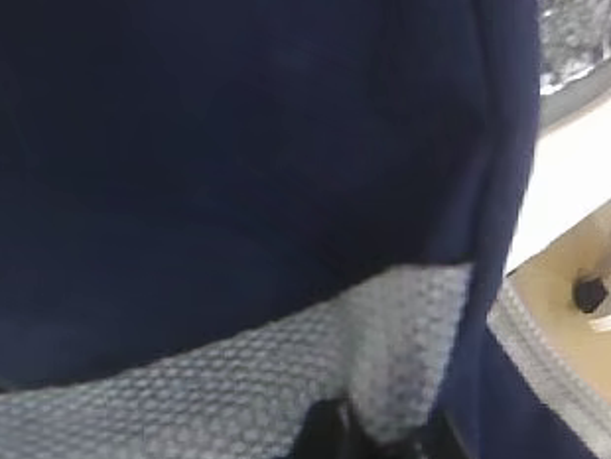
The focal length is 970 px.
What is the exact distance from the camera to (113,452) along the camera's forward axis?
0.387ft

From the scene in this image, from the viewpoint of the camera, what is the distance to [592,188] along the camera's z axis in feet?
1.260

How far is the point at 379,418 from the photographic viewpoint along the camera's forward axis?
0.109 metres

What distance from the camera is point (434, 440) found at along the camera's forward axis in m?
0.104

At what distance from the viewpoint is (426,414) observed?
0.355 ft
